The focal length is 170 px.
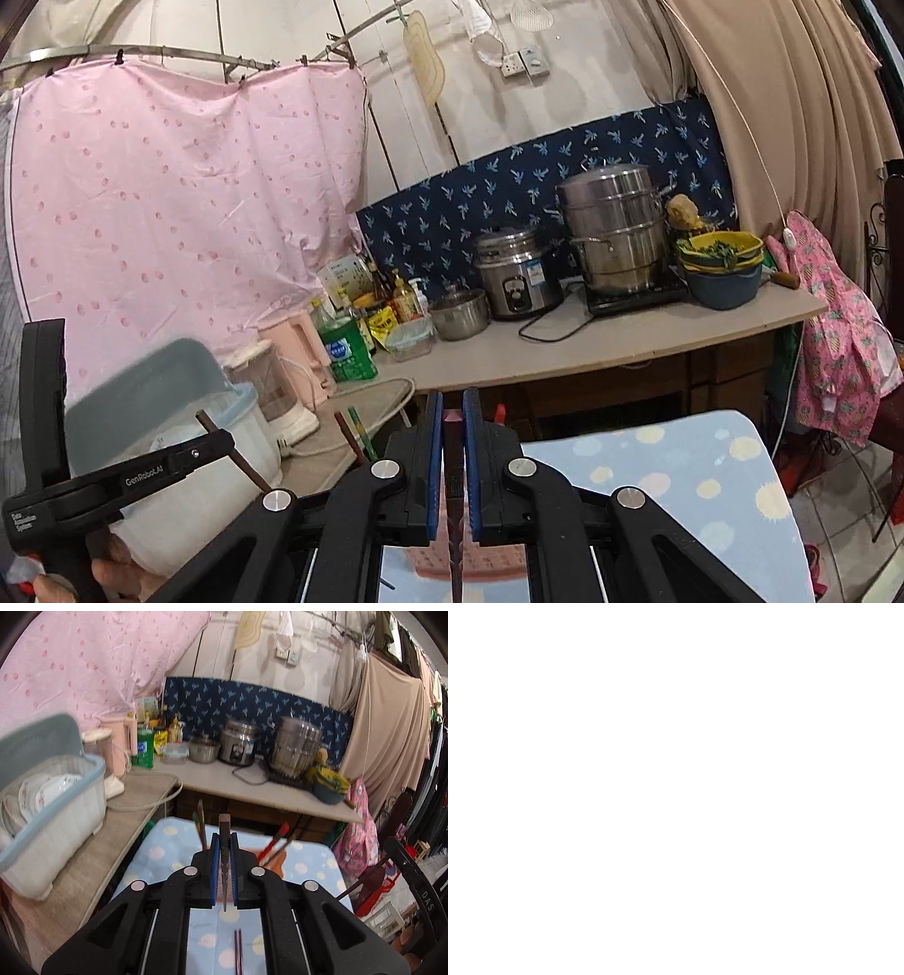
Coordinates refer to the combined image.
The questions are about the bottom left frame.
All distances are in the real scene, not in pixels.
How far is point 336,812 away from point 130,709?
129.9 cm

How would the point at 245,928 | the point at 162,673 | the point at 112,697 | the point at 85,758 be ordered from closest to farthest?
the point at 245,928
the point at 85,758
the point at 112,697
the point at 162,673

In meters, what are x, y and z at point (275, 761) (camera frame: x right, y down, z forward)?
(0.287, -0.180, 0.937)

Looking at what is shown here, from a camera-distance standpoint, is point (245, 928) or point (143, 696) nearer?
point (245, 928)

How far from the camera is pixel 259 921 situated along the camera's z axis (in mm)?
320

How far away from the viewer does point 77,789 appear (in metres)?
0.25

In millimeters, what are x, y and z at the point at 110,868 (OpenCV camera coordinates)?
(-262, 176, 303)

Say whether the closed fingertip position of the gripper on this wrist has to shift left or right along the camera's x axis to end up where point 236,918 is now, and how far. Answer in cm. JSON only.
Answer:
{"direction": "right", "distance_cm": 2.8}

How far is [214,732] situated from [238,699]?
308mm

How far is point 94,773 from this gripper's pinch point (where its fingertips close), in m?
0.34

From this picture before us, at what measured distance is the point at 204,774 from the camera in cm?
85.6

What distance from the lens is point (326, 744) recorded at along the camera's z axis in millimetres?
1081

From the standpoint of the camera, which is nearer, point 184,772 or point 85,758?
point 85,758

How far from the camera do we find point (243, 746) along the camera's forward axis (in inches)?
37.33

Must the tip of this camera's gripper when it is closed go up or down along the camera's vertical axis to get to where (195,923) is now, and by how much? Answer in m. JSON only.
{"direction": "down", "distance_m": 0.258}

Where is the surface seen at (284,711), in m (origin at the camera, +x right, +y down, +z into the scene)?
(0.418, -0.560, 1.056)

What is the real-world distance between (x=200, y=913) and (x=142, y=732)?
2.438 feet

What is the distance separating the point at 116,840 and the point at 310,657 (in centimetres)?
159.3

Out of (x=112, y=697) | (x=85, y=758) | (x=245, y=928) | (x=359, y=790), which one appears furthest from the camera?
(x=359, y=790)

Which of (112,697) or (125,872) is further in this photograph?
(112,697)

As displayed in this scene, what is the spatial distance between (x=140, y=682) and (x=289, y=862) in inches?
46.25

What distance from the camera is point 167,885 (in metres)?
0.06

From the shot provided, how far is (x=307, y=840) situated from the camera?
1000 millimetres

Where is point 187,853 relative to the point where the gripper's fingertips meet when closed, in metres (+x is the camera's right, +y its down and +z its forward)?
(-0.109, 0.142, 0.348)

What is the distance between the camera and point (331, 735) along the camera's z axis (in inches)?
41.00

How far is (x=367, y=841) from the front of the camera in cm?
80.5

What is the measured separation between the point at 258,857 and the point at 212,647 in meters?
1.38
